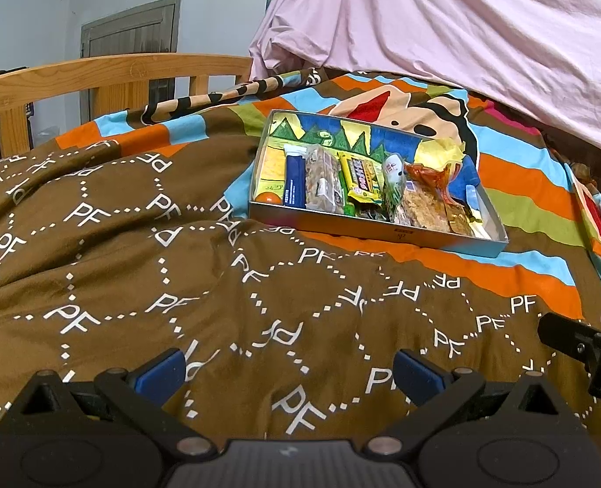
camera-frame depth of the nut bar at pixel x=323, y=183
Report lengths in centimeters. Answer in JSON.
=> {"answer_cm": 38}
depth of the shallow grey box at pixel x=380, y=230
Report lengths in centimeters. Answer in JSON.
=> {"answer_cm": 37}
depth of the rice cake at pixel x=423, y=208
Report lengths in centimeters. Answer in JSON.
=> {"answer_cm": 41}
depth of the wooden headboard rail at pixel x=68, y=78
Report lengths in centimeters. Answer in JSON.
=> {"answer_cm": 36}
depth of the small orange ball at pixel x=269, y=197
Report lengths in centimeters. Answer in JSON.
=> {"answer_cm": 37}
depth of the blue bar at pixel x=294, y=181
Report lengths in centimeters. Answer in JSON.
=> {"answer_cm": 42}
